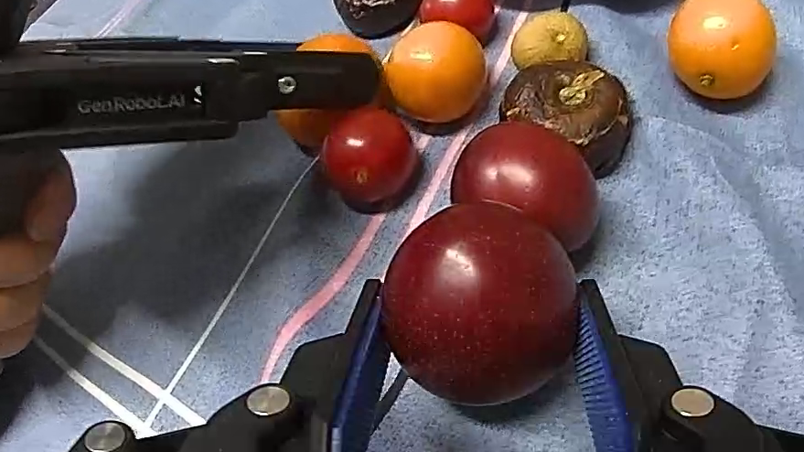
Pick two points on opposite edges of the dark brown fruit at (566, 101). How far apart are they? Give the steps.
Actual size ≈ 4.1 cm
Edges: (517, 72), (628, 139)
Size in pixels = sqrt((628 - 517)^2 + (139 - 72)^2) = 130 px
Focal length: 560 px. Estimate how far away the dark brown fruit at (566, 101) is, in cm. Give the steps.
Distance = focal length * actual size / size in pixels = 560 * 4.1 / 130 = 17.7 cm
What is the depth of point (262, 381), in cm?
14.7
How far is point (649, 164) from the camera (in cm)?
17.0
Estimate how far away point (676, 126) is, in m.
0.176
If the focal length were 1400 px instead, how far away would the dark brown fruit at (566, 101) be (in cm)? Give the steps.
Distance = focal length * actual size / size in pixels = 1400 * 4.1 / 130 = 44.2 cm
